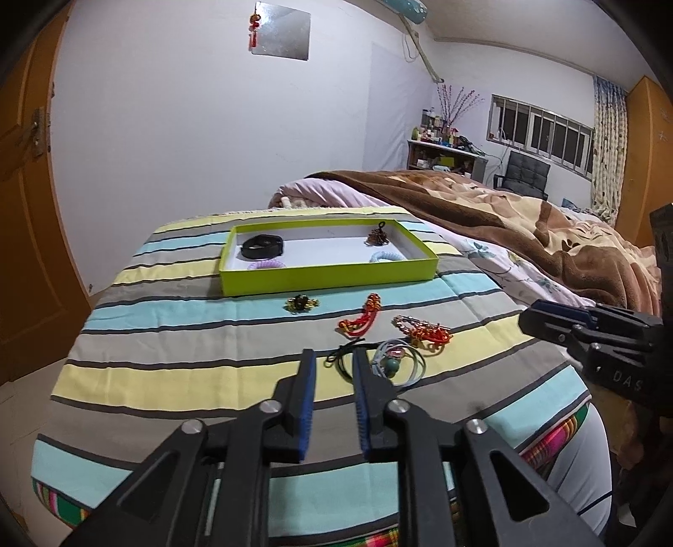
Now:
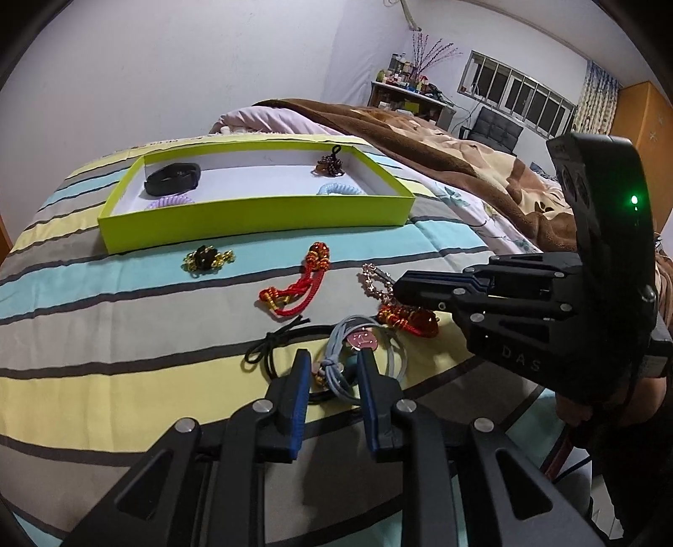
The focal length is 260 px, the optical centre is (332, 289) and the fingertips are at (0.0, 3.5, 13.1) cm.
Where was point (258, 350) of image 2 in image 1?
[334, 355]
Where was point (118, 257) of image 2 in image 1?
[232, 298]
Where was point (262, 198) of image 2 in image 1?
[333, 265]
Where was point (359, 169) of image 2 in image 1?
[400, 238]
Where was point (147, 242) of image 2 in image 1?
[255, 291]
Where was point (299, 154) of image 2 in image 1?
[354, 228]
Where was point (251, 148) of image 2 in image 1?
[317, 224]
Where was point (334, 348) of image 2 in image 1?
[379, 355]
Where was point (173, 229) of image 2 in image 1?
[273, 283]
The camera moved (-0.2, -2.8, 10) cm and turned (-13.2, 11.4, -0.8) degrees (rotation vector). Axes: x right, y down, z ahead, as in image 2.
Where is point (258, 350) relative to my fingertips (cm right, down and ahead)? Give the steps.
Same point in image 1: (334, 355)
Lens distortion: small
Corrected for the turn = (334, 355) rotated by (13.2, -11.4, 0.8) degrees = (282, 294)
Shift in y = 294 - 350 = -56 px
Pixels from centre = 294 - 289 = 5 px
Depth = (focal length * move down - pixels from centre * move ahead) / shift = (260 * (-2.8) - 5 * 10) / (-56) = (-728 - 50) / (-56) = -778 / (-56) = 13.9 cm
Right of the camera ~ -4.2 cm
Down from the camera ~ 3.4 cm
From the fingertips = (right, down, depth) - fingertips = (-4.2, 3.4, 13.9) - (0.0, 3.5, 13.1) = (-4.2, -0.1, 0.8) cm
Is that point where the fingertips would close? maybe
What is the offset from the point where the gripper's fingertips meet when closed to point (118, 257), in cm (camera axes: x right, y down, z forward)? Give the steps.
Same point in image 1: (232, 298)
Lens distortion: too large to triangulate
Depth by eye ~ 15.0 cm
Right of the camera ~ -16.7 cm
Down from the camera ~ -2.5 cm
From the fingertips = (right, down, depth) - fingertips = (-16.7, -2.5, 15.0) - (0.0, 3.5, 13.1) = (-16.7, -6.0, 1.9) cm
Is that point where the fingertips would close? no
